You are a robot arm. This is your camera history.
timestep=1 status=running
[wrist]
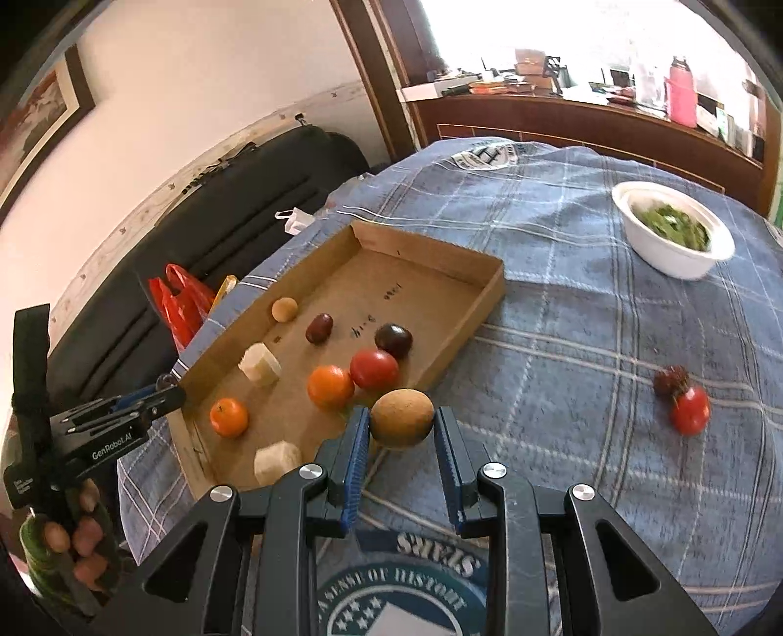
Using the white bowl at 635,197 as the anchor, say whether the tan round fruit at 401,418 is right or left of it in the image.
left

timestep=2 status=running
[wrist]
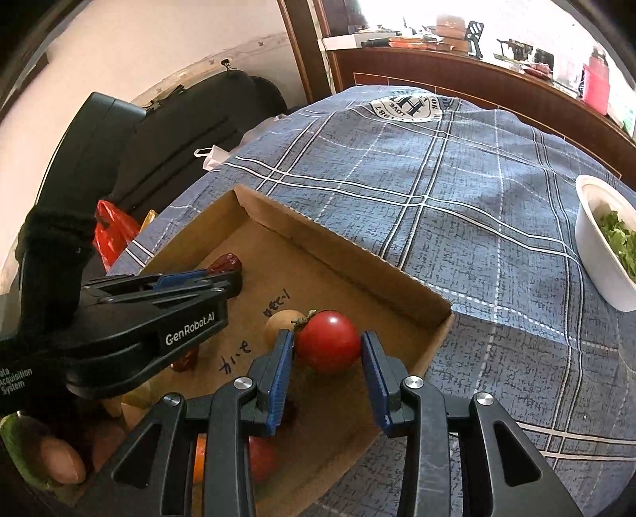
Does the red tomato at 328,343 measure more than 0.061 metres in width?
nope

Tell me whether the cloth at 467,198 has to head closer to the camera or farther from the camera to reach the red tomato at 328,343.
closer

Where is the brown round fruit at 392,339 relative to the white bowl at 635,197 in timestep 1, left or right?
left

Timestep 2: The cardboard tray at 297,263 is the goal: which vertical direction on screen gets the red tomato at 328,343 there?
up

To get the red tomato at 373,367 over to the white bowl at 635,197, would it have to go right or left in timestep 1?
right

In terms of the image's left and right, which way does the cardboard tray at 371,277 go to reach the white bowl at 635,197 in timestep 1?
right

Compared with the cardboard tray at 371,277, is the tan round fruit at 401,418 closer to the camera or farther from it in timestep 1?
closer

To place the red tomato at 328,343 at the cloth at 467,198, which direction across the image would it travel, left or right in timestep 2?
right

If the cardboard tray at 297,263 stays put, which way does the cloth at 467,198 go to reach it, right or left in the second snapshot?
left

